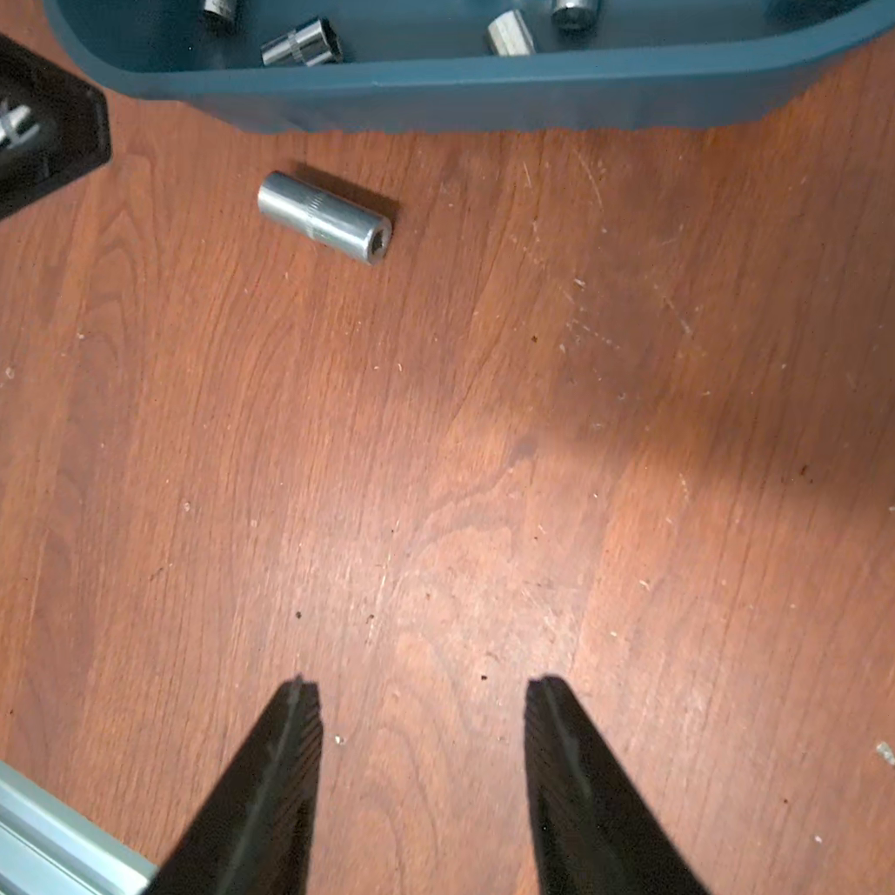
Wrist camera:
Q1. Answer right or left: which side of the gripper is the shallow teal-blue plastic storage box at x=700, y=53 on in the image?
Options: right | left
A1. right

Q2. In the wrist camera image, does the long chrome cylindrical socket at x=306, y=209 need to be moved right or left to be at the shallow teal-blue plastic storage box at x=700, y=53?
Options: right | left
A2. right

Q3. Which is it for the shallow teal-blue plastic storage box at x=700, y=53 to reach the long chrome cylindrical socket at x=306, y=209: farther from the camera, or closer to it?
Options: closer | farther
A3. farther

